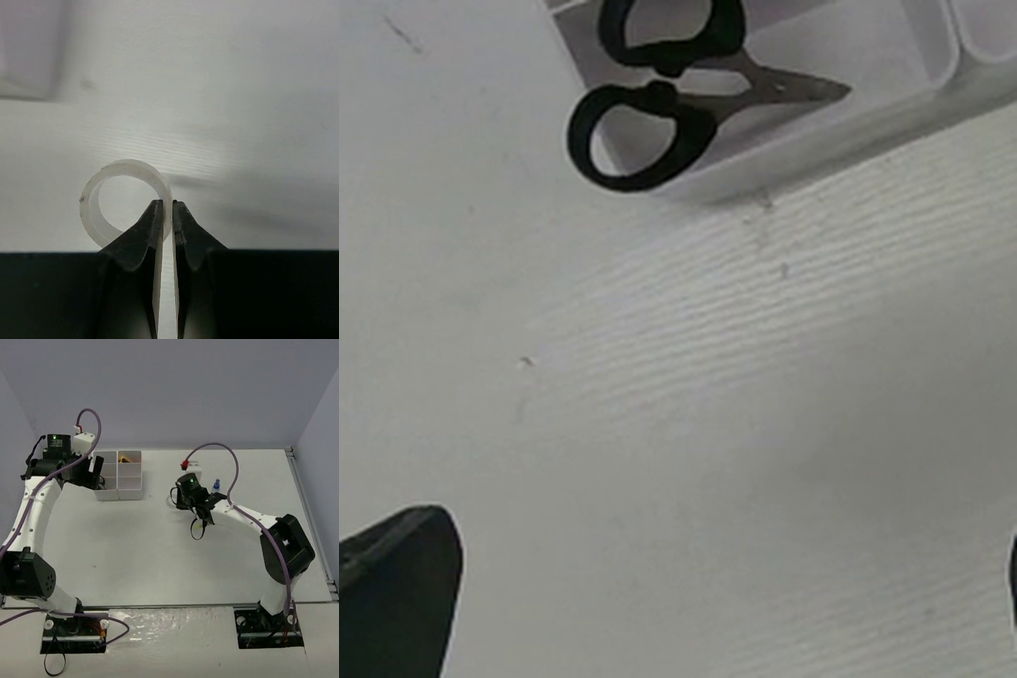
Q1. Quick one: depth of the spot at 989,457?
A) 14 in B) 2 in C) 8 in D) 4 in
A1. A)

Q2. need distance the spot at 871,304 to the spot at 758,665
A) 9 in B) 15 in C) 3 in D) 5 in
A2. D)

Q3. For this image, determine the depth of the spot at 758,665.
A) 15 in B) 21 in
A3. A)

Q4. Does the gap between the lens and the spot at 871,304 exceed 11 in?
A) Yes B) No
A4. A)

Q5. How far away does the spot at 585,249 sit from the point where this was shot?
A) 10 in B) 15 in
A5. B)

Q6. Is the spot at 756,6 less than 20 in away from where the picture was taken?
A) Yes B) No
A6. A)

